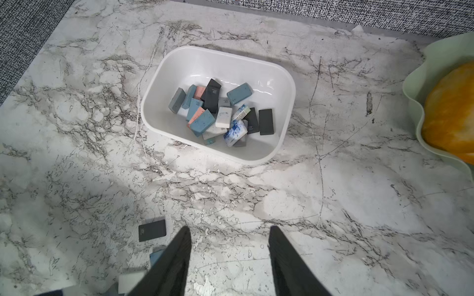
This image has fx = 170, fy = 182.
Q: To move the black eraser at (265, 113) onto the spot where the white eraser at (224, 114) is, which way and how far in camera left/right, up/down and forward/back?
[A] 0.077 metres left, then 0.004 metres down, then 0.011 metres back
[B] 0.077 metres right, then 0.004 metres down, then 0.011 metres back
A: [A] 0.077 metres left, then 0.004 metres down, then 0.011 metres back
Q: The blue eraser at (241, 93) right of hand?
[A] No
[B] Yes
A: [B] Yes
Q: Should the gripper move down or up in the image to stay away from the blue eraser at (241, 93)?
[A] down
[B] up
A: [A] down
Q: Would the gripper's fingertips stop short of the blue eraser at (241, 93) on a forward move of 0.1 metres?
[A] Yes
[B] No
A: [A] Yes
